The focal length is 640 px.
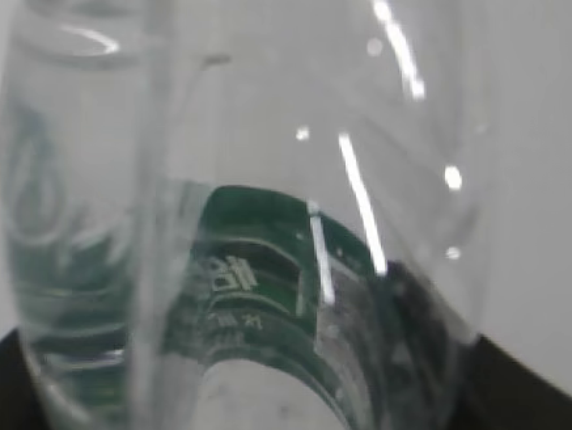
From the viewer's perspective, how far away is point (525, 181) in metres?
0.346

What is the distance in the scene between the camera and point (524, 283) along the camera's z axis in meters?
0.350

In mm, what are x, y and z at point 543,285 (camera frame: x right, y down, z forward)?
(133, 35, 350)

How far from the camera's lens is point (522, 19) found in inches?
13.40

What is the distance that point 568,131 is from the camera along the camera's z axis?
0.345 metres

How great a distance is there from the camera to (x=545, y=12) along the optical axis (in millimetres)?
341

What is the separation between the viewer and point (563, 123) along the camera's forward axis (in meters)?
0.345

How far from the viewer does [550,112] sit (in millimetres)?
344

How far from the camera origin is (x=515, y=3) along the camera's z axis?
34.0cm

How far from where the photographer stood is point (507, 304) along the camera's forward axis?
1.154ft
